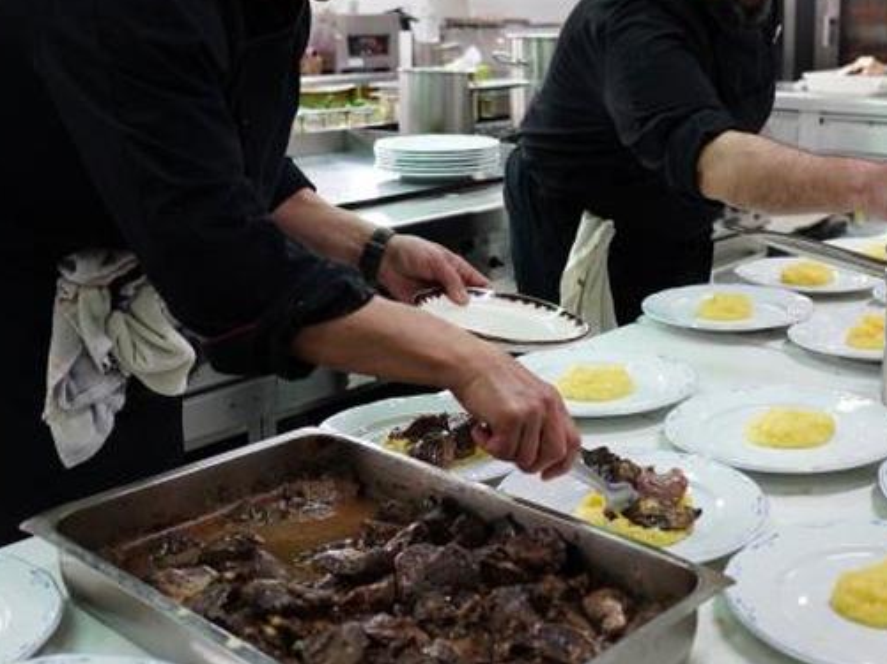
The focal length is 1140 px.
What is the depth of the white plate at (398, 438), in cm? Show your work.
Endpoints: (336, 412), (515, 471)
True size: about 25.0 cm
Apparent size = sqrt((515 - 336)^2 + (471 - 412)^2) = 188 px
Distance from the camera = focal length * true size / apparent size = 1140 * 25.0 / 188 = 151.6 cm
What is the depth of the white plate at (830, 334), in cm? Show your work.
Endpoints: (787, 332), (884, 336)
True size: about 15.9 cm
Apparent size = sqrt((884 - 787)^2 + (336 - 332)^2) = 97 px
Distance from the camera = focal length * true size / apparent size = 1140 * 15.9 / 97 = 186.9 cm
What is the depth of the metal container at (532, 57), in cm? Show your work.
Endpoints: (532, 27), (532, 95)
True size: about 24.9 cm
Apparent size = 95 - 27 = 68 px
Distance from the camera = focal length * true size / apparent size = 1140 * 24.9 / 68 = 417.4 cm
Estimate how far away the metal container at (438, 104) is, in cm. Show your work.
Endpoints: (397, 100), (471, 100)
True size: about 22.1 cm
Apparent size = 471 - 397 = 74 px
Distance from the camera = focal length * true size / apparent size = 1140 * 22.1 / 74 = 340.5 cm
